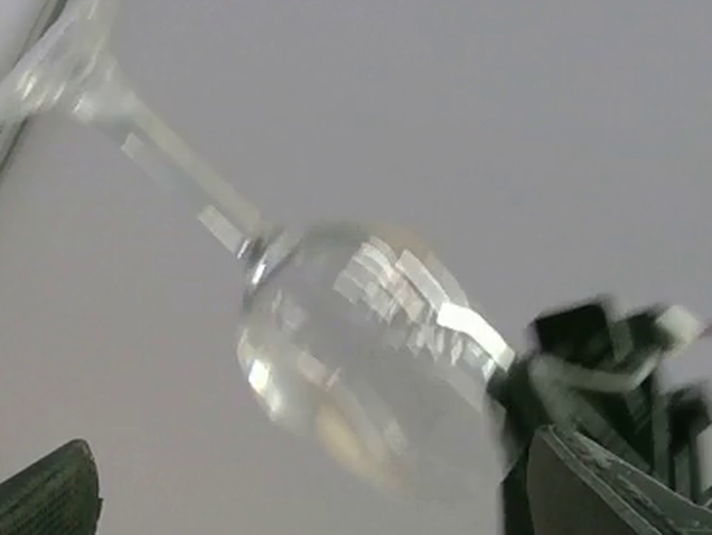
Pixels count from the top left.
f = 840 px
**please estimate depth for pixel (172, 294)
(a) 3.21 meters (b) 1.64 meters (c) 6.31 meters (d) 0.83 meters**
(d) 0.83 meters

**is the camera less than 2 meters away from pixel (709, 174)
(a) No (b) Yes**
(b) Yes

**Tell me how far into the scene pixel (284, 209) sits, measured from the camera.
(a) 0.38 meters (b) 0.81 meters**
(b) 0.81 meters

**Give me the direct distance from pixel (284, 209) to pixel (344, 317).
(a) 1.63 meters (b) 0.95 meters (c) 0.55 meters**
(c) 0.55 meters

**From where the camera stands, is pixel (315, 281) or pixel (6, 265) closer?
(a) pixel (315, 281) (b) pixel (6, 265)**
(a) pixel (315, 281)

